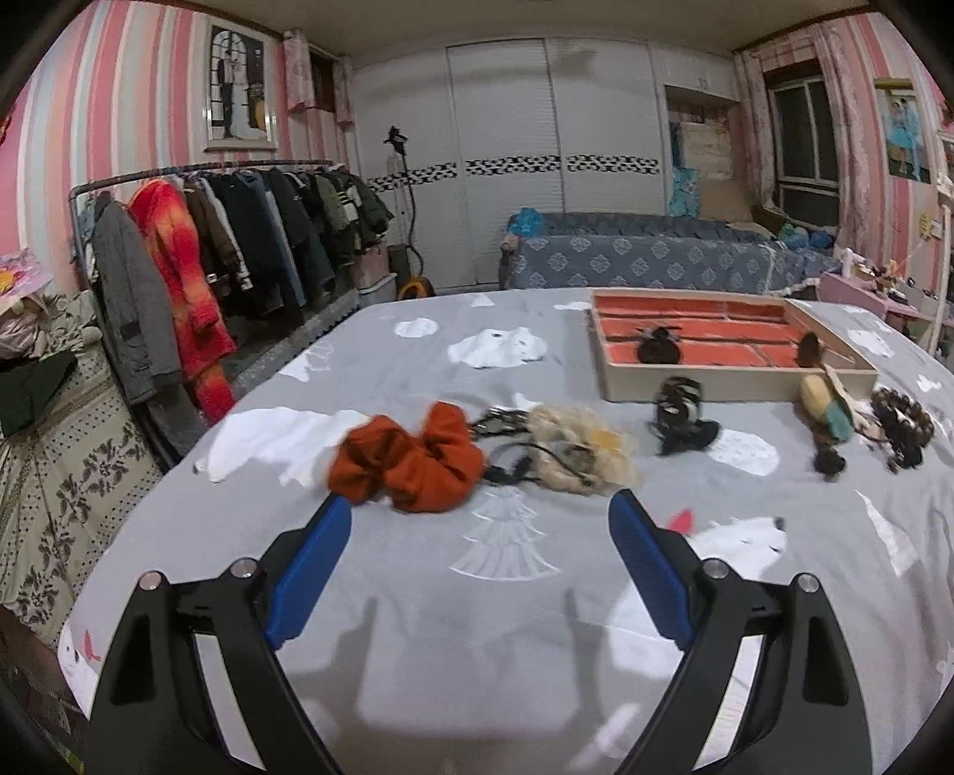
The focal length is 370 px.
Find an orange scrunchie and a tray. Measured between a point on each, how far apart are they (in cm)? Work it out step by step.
Orange scrunchie: pixel (432, 472), depth ≈ 21.3 cm
Tray: pixel (737, 340), depth ≈ 36.6 cm
Gap across the image ≈ 36.2 cm
Depth gap = 36.6 - 21.3 = 15.3 cm
Total distance = sqrt(gap across the image^2 + depth gap^2) = sqrt(36.2^2 + 15.3^2) = 39.3 cm
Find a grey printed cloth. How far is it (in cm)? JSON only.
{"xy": [475, 639], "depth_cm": 14.0}
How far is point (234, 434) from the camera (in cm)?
29.6
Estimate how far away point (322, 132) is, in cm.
241.0
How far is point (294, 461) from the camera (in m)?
0.267
